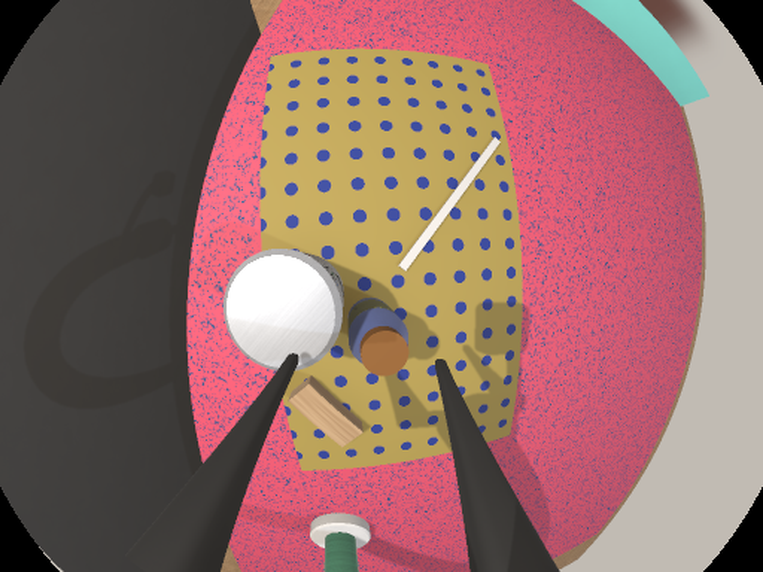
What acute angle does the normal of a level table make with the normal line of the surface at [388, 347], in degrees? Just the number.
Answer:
0
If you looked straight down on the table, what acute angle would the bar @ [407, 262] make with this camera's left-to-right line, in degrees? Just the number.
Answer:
53
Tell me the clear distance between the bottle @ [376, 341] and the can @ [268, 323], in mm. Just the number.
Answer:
9
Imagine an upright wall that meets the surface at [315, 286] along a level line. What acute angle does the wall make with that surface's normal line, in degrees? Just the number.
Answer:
0
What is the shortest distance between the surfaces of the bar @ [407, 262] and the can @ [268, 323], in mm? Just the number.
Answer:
57
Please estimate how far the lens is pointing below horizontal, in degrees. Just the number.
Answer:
81
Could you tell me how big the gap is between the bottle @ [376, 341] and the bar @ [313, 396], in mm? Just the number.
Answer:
63
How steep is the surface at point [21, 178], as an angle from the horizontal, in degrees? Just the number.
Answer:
90
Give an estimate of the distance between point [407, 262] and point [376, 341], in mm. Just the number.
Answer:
117
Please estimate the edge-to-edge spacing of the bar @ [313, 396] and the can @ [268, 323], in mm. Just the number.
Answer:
49
